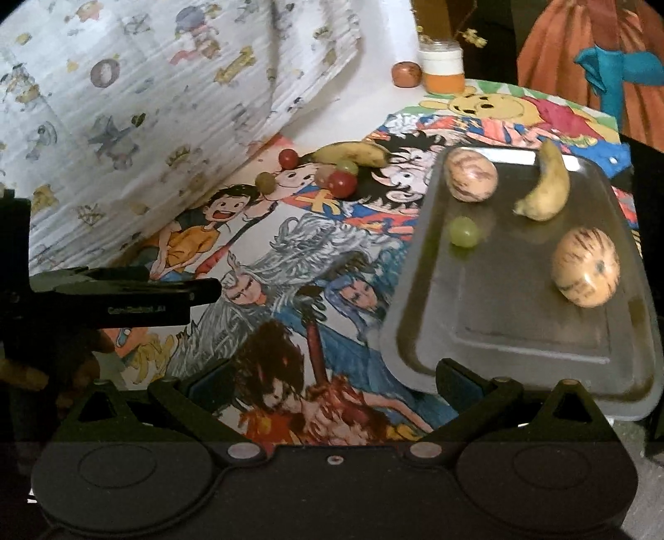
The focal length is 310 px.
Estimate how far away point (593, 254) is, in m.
0.147
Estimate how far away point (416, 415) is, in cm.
17.1
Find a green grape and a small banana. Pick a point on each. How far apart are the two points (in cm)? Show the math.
Green grape: pixel (465, 231), depth ≈ 23.2 cm
Small banana: pixel (546, 187), depth ≈ 22.1 cm
Gap across the image ≈ 9.6 cm
Depth gap = 23.2 - 22.1 = 1.1 cm
Total distance = sqrt(gap across the image^2 + depth gap^2) = sqrt(9.6^2 + 1.1^2) = 9.7 cm
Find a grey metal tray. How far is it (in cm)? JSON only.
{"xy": [519, 332], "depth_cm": 18.2}
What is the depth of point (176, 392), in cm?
7.8
